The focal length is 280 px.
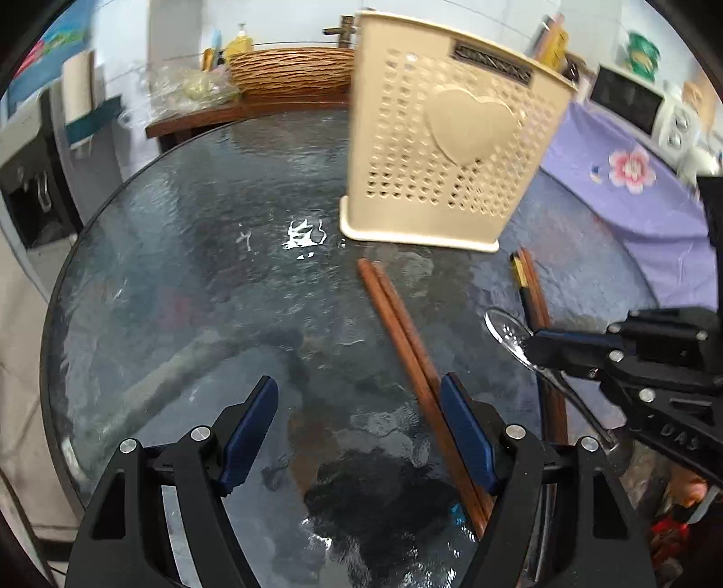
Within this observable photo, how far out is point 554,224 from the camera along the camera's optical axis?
0.928ft

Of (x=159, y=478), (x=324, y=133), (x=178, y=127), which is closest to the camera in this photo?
(x=159, y=478)

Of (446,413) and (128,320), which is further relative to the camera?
(128,320)

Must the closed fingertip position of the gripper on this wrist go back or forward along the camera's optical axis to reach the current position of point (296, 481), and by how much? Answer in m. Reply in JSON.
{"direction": "back", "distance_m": 0.029}

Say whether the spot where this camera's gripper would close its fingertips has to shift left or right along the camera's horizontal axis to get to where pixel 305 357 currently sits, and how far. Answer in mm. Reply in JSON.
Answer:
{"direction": "left", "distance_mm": 29}

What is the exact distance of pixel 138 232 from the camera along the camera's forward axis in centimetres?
18.8

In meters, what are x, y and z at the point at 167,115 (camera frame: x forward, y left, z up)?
(0.459, 0.503, 0.491)

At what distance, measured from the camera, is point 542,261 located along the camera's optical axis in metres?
0.224

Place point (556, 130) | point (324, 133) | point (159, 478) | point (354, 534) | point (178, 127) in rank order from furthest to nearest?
1. point (178, 127)
2. point (324, 133)
3. point (556, 130)
4. point (354, 534)
5. point (159, 478)

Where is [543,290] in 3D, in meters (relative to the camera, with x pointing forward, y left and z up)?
(0.197, -0.153, 0.012)

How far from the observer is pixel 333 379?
5.33 inches

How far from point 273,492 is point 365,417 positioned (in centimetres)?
5.7

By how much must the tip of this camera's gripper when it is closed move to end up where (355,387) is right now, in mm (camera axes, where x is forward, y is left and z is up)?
(4, 2, -7)

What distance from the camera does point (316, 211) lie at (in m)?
0.224

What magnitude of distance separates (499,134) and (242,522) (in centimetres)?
24.7

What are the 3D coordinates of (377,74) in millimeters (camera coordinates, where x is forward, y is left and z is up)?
(107, -9, 119)

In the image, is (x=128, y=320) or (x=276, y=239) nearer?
(x=128, y=320)

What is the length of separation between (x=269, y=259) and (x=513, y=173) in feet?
0.593

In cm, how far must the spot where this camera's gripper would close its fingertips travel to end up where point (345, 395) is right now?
1.2

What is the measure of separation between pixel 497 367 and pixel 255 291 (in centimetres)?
15.5

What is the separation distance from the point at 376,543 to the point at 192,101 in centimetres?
87.5

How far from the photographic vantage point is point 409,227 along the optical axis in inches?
7.72

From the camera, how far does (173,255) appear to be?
0.176 meters

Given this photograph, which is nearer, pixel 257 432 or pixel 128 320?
pixel 257 432

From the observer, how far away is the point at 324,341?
14.8 centimetres

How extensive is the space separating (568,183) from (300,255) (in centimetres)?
71.6

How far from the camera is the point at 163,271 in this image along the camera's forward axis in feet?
0.541
